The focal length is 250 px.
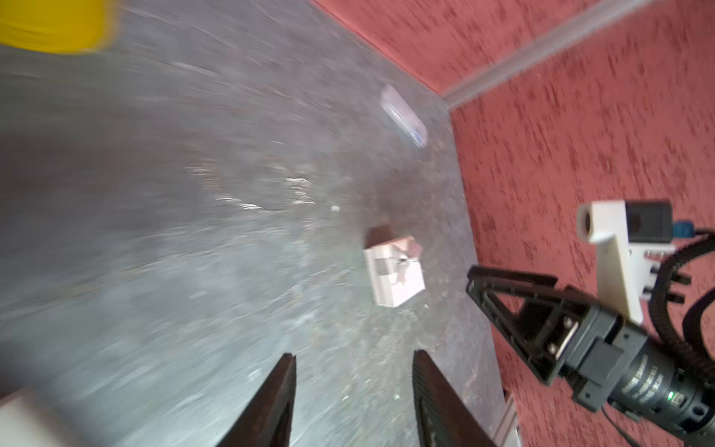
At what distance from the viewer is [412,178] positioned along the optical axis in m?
0.473

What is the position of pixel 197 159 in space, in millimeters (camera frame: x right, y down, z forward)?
(-135, -50, 215)

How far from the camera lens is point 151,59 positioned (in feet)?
0.669

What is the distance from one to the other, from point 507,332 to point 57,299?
307 mm

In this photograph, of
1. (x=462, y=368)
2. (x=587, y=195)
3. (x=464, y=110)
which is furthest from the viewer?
(x=464, y=110)

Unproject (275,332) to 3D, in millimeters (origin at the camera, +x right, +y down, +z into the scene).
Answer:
(-74, 97, 236)

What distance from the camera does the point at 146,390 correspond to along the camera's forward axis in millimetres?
167

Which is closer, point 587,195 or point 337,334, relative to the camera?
point 337,334

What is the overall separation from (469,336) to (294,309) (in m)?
0.419

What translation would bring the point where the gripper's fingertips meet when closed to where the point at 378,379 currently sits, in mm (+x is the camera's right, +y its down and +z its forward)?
(30, 136, 222)

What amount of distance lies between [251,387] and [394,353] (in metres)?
0.200

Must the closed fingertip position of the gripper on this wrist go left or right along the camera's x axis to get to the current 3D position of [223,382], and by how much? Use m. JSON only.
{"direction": "left", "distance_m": 0.104}

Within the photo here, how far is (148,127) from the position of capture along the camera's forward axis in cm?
19.4

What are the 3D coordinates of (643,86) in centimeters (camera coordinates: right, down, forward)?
(53.5, -23.5, 46.5)

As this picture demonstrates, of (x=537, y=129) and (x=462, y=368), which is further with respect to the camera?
(x=537, y=129)

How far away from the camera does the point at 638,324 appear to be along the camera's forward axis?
6.57 inches

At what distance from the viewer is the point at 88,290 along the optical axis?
0.514ft

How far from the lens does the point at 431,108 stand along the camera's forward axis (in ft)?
1.940

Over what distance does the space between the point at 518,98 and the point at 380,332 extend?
60.9 centimetres

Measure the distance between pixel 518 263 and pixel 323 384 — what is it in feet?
1.806

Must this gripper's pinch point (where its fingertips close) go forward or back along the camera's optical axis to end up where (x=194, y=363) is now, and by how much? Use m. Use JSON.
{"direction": "forward", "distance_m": 0.093}

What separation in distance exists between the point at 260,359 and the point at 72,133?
20.4cm

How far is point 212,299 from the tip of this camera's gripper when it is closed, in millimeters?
159

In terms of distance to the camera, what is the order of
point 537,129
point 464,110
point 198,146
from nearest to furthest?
point 198,146, point 537,129, point 464,110

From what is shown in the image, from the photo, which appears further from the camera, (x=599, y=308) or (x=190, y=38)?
(x=190, y=38)

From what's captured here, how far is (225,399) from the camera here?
198 millimetres

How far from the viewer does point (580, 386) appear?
0.172m
